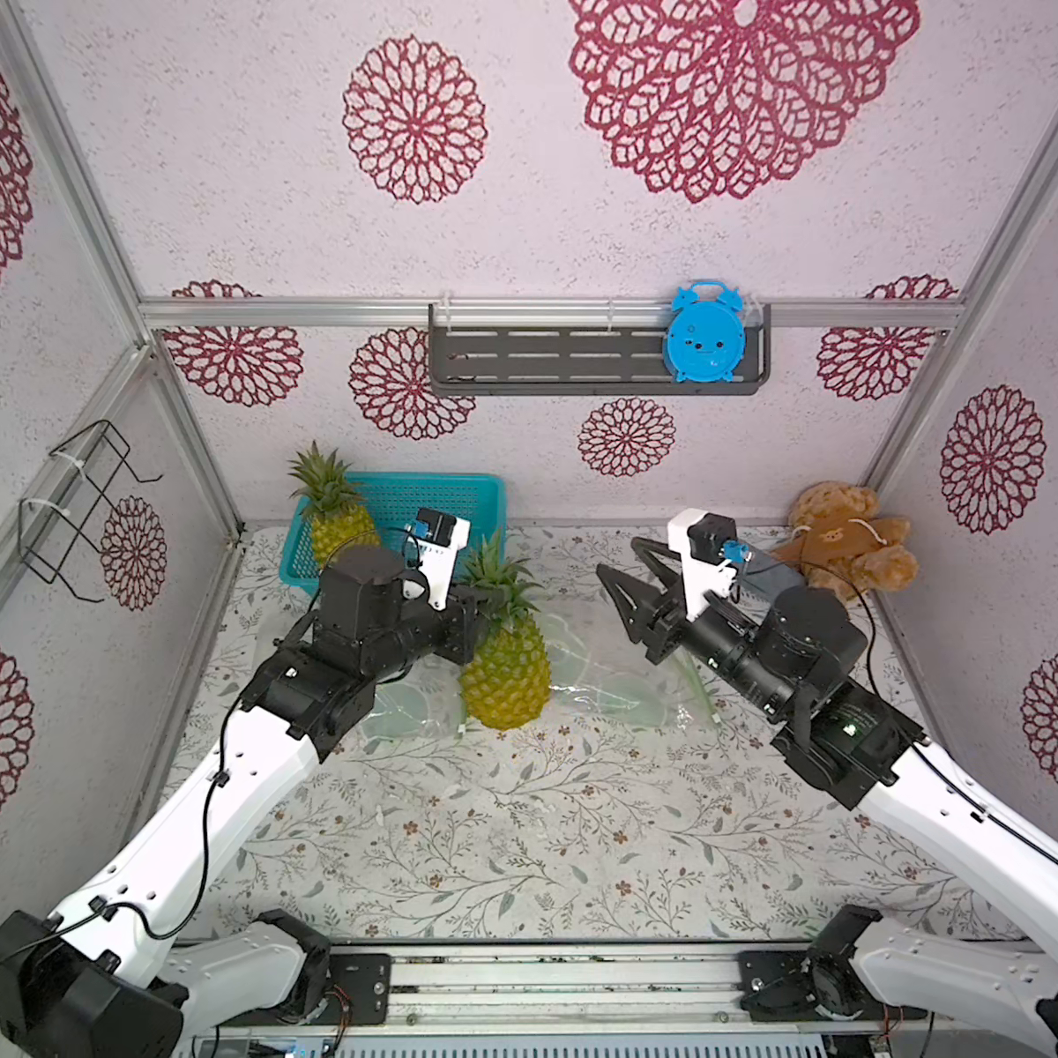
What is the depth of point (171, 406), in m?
1.035
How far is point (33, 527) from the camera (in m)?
0.723
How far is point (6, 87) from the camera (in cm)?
72.1
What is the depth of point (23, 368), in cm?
75.1
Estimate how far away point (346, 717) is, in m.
0.525
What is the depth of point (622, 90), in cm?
76.0
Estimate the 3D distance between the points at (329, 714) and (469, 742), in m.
0.474
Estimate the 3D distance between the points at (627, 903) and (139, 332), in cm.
103.3
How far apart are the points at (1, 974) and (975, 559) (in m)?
1.176
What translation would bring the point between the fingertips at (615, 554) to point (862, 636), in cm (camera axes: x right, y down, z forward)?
15.5, 6.8, -16.1
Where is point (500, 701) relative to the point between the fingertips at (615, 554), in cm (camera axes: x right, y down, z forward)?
-11.5, 16.5, 12.4
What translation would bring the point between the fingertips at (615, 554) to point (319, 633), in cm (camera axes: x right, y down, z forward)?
-26.1, 7.1, -9.1
